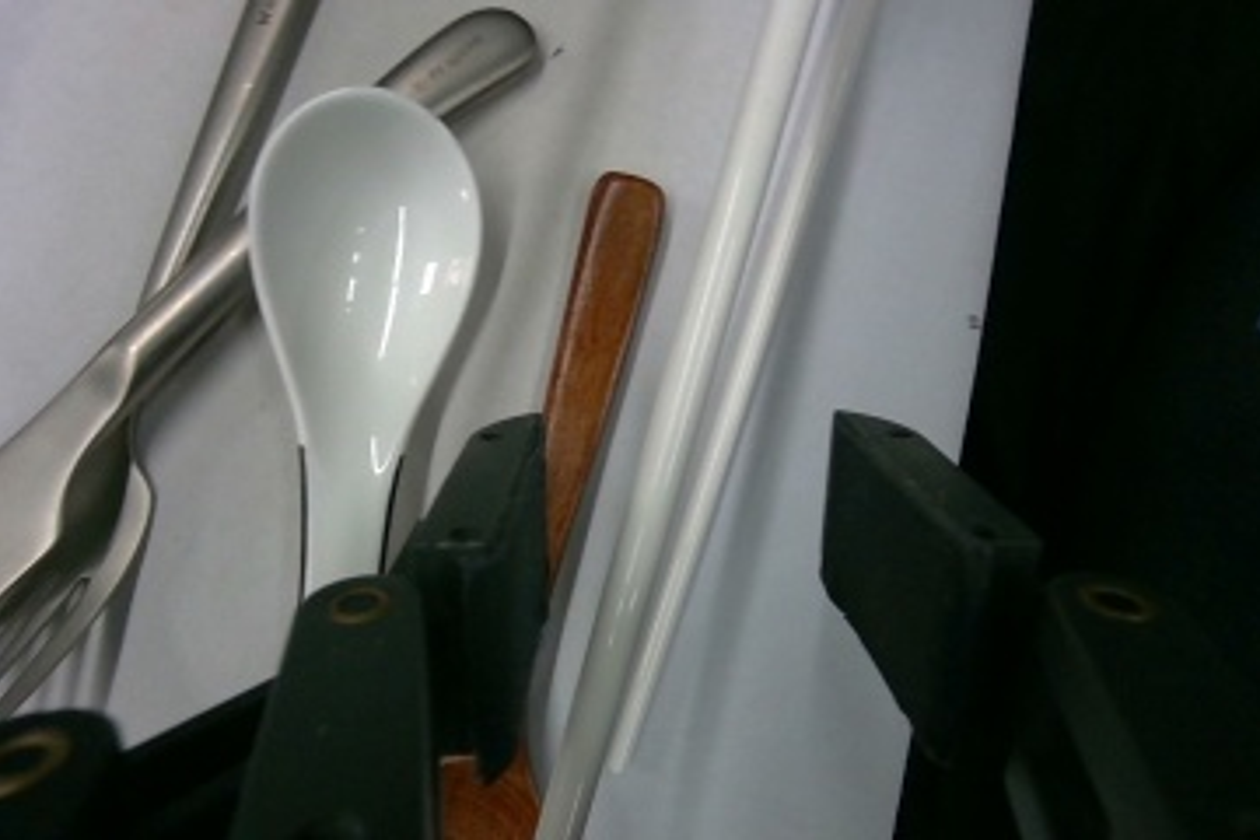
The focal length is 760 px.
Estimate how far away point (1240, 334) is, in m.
0.179
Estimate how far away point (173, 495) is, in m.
0.154
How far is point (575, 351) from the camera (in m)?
0.152
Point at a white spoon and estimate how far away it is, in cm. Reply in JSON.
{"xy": [365, 211], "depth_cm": 14.5}
